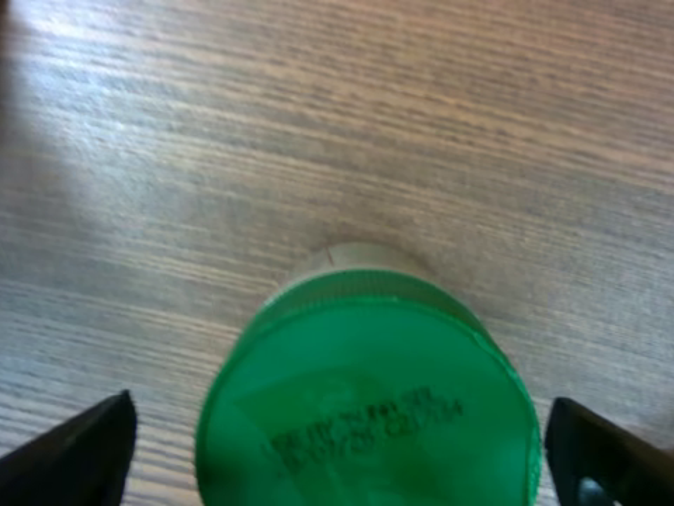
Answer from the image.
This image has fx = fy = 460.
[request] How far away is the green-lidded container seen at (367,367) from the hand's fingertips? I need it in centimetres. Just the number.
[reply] 2
